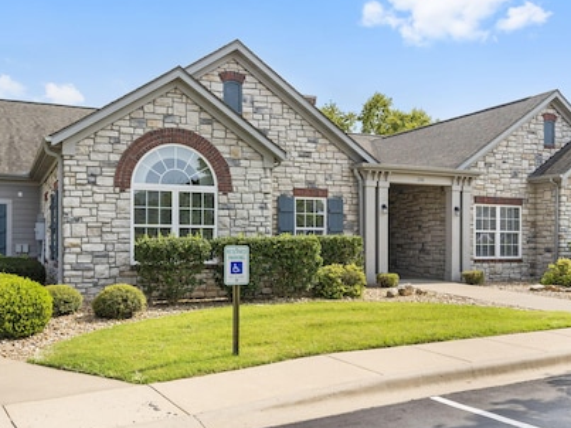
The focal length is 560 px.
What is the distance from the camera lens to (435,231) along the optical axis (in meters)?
19.8

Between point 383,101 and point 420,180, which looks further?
point 383,101

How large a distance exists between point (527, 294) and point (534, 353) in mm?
8632

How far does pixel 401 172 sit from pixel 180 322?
10.1 meters

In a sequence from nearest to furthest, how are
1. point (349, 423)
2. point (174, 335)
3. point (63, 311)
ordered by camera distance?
point (349, 423)
point (174, 335)
point (63, 311)

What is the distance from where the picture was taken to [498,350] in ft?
27.1

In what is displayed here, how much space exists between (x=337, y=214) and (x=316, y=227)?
2.50 feet

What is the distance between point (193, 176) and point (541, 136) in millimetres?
13653

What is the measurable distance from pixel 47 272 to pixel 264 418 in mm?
12301

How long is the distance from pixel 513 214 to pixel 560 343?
479 inches

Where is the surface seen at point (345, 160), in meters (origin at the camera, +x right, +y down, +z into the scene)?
(1.88, -1.67, 17.71)

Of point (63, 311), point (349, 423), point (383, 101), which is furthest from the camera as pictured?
point (383, 101)

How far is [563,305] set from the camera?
1357 centimetres

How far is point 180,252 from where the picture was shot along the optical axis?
12735 mm

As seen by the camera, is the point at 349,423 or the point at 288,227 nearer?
the point at 349,423

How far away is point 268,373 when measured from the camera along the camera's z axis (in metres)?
7.04

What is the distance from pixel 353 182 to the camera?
17.8m

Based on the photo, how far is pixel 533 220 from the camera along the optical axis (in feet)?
66.9

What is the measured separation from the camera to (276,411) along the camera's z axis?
19.0 feet

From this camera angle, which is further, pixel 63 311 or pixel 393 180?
pixel 393 180

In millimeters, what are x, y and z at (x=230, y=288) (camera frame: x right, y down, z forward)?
(-1346, 1817, 13667)

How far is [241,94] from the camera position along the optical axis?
17.2 metres

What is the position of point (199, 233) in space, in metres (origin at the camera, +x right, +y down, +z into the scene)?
(-2.12, 0.47, 13.83)
